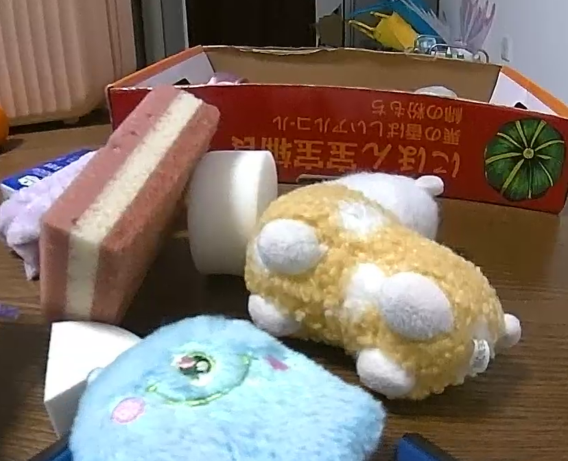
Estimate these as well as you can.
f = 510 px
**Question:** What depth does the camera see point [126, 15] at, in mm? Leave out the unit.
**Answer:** 557

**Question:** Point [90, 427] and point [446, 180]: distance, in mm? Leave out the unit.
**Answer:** 287

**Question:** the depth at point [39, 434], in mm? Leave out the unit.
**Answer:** 159

